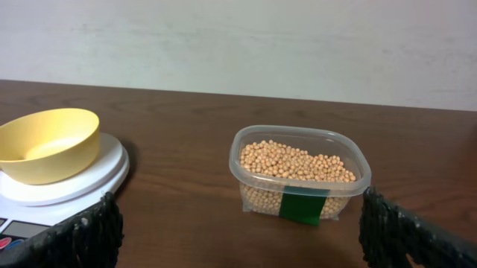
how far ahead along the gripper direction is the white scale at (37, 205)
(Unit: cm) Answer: 13.5
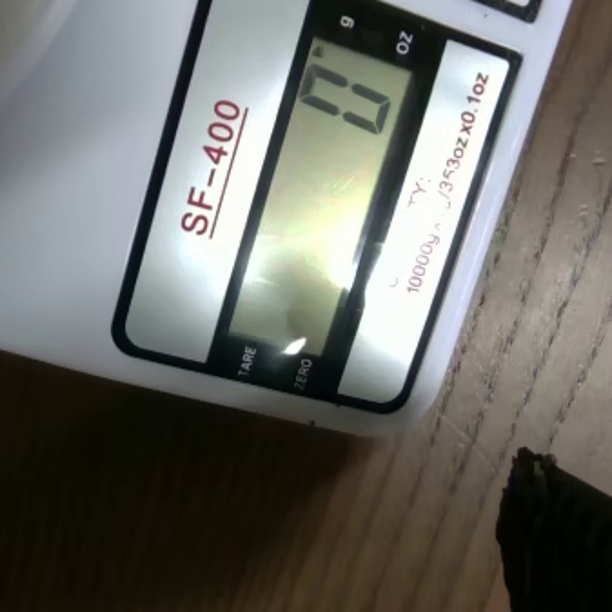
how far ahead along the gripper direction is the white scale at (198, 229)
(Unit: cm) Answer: 2.3
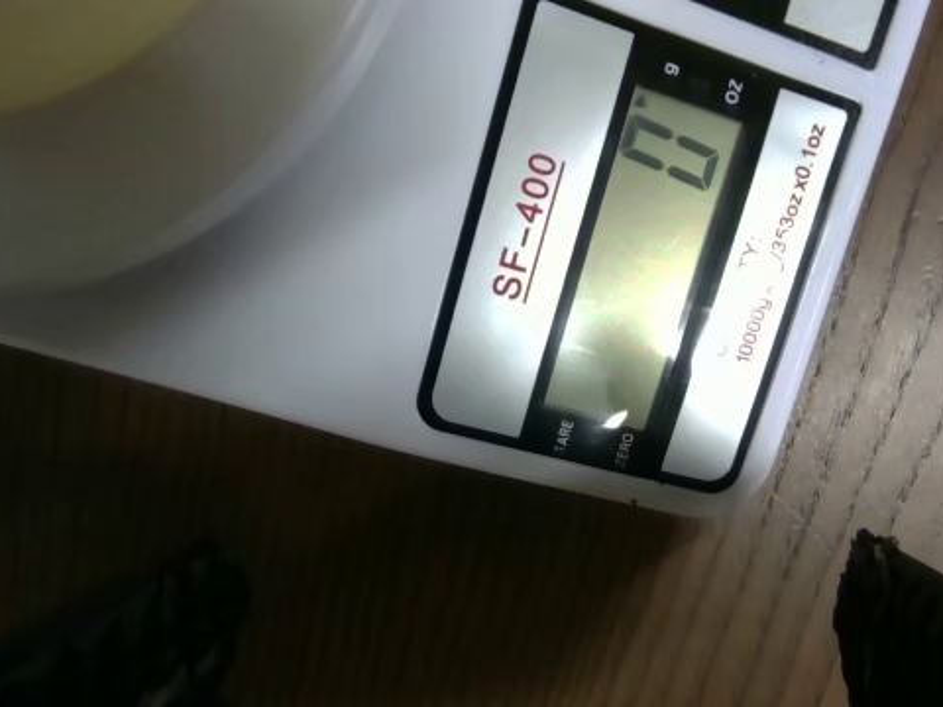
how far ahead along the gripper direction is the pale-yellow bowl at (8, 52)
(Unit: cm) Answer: 1.3
